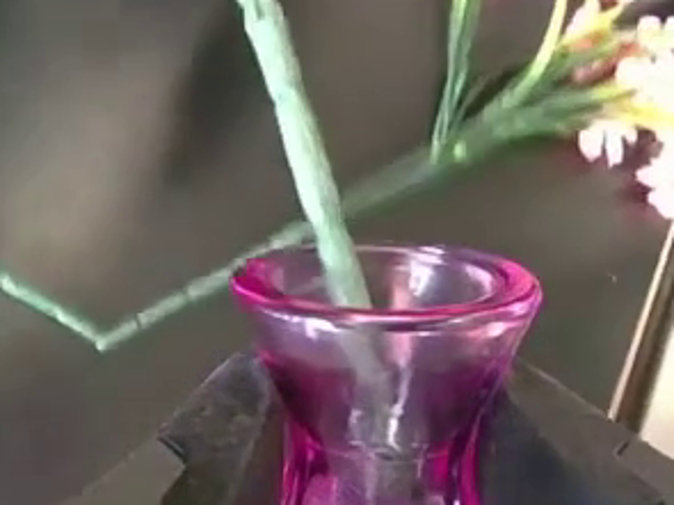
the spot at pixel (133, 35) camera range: 28cm
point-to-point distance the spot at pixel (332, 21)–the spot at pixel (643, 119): 18cm
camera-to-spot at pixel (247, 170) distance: 29cm
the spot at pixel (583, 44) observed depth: 39cm
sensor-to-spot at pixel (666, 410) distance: 177cm
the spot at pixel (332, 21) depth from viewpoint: 33cm
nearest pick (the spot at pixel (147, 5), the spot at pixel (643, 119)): the spot at pixel (147, 5)
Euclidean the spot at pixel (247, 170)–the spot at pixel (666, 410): 174cm
